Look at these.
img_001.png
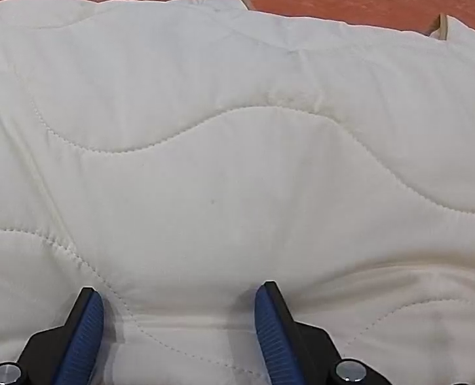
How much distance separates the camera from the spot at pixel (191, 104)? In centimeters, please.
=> 13.8 centimetres
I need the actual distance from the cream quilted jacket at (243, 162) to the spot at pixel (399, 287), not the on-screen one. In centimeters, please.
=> 6.3 centimetres
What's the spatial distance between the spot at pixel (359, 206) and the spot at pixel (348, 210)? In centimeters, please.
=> 0.4 centimetres
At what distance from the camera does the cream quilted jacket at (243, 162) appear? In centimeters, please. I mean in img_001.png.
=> 12.9 centimetres
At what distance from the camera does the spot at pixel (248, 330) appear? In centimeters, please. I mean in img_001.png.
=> 11.2 centimetres
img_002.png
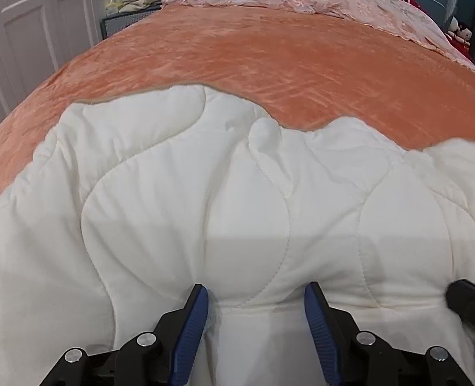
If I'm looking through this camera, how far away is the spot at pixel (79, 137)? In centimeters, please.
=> 13.8 centimetres
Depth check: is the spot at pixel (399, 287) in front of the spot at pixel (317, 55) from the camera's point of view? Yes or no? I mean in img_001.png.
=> yes
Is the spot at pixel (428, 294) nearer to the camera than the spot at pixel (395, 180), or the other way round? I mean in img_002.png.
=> the spot at pixel (428, 294)
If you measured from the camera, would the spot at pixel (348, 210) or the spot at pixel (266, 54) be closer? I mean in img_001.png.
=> the spot at pixel (348, 210)
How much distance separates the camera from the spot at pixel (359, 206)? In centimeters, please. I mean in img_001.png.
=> 12.2 centimetres
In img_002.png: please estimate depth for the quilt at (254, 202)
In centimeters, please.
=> 12.5 centimetres
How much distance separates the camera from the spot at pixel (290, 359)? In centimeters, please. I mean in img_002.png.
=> 9.3 centimetres
